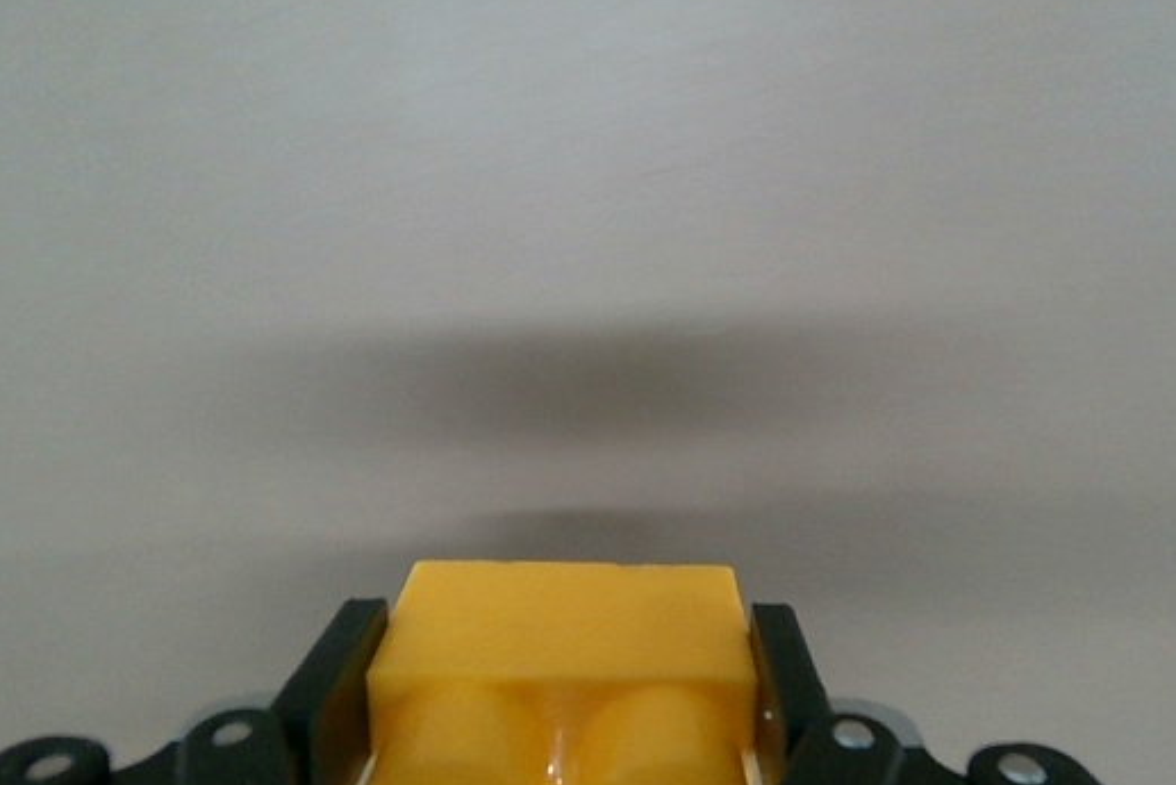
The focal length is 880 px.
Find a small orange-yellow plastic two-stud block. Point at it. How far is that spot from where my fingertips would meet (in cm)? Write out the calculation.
Where the fingertips would meet: pixel (568, 643), depth ≈ 16.4 cm
Small orange-yellow plastic two-stud block: pixel (558, 699), depth ≈ 13.9 cm
Ahead = object depth - fingertip depth = 13.9 - 16.4 = -2.5 cm
Right of the fingertips ≈ 0.0 cm
Down from the fingertips ≈ -0.1 cm
Distance = sqrt(ahead^2 + right^2 + down^2) = sqrt((-2.5)^2 + 0.0^2 + (-0.1)^2) = 2.5 cm
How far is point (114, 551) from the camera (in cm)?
23.9
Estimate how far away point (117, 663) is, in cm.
24.4
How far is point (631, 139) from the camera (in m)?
0.227
